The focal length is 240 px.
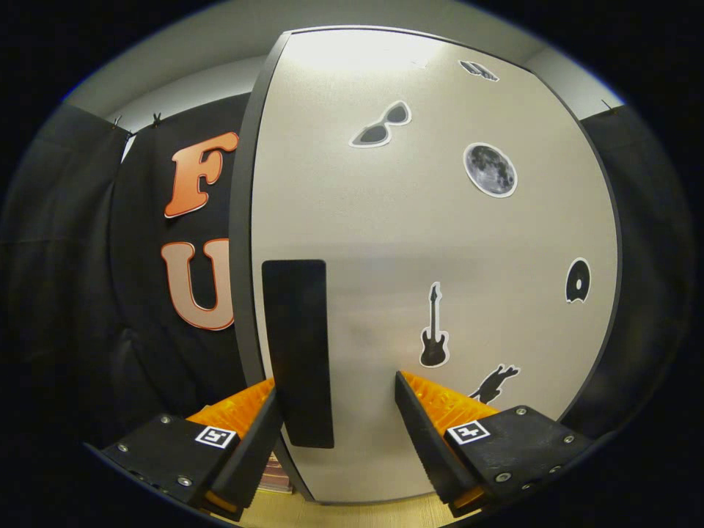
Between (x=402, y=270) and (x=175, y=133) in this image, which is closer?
(x=402, y=270)

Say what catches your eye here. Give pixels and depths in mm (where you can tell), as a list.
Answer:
- partial disc (490, 170)
- black door handle (300, 352): 107 mm
- guitar (433, 330): 138 mm

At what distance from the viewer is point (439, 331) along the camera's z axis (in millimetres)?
138

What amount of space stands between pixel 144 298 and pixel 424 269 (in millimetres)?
794

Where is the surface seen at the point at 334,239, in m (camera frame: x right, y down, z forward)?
(-0.010, -0.016, 0.135)

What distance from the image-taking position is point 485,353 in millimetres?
139

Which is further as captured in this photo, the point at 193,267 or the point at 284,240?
the point at 193,267

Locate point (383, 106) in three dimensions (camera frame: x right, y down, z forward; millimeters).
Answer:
(25, -130, 134)

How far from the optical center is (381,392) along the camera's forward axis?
138mm

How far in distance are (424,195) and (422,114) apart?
0.253 ft

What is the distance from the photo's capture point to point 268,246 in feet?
0.44

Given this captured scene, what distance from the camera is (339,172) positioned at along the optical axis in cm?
13.5

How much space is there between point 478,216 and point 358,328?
0.372 ft

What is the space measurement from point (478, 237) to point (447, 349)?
0.280ft

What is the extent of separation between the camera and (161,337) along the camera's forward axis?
53.0cm

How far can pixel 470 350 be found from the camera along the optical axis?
13.8 cm

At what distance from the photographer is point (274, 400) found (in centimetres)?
10.5
